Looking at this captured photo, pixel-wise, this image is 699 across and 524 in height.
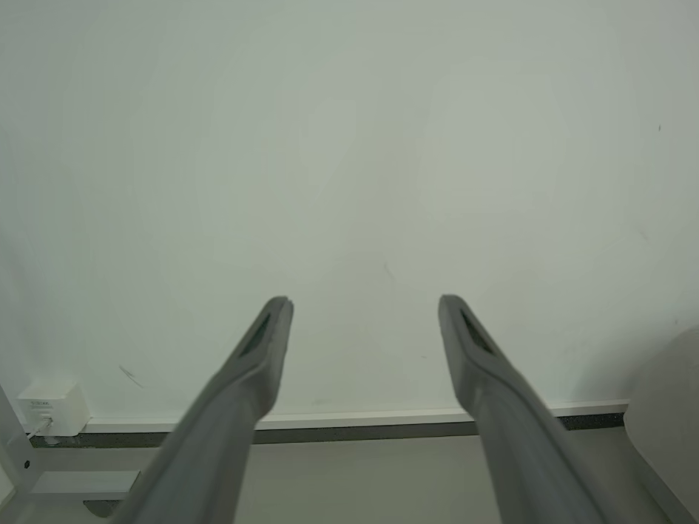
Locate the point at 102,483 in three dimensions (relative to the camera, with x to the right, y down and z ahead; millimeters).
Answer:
(-393, 352, 543)

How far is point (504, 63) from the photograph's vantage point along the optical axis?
1.605ft

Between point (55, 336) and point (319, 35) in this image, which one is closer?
point (319, 35)

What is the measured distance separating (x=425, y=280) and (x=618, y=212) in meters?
0.328

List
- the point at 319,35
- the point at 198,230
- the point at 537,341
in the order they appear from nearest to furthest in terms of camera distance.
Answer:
1. the point at 319,35
2. the point at 198,230
3. the point at 537,341

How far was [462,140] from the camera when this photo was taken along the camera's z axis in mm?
523

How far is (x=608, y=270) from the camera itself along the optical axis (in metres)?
0.604

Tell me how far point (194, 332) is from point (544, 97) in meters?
0.657

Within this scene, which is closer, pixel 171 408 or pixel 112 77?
pixel 112 77

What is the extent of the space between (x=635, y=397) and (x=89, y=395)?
977mm

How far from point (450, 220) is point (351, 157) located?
0.595ft

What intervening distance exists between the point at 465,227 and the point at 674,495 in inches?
19.93

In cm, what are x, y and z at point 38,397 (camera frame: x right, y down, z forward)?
(-54.4, 23.7, 60.3)

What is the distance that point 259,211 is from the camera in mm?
548

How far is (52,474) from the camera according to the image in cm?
55.6

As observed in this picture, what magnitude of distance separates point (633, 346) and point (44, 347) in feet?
3.563

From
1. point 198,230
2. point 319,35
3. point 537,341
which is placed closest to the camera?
point 319,35

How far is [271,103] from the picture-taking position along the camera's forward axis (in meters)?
0.499

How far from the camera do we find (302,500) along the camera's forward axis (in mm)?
596

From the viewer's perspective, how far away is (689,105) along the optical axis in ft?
1.675

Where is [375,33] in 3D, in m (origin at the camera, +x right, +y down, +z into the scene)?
(0.033, -0.297, 0.474)

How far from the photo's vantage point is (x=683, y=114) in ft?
1.688

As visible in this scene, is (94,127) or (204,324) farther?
(204,324)
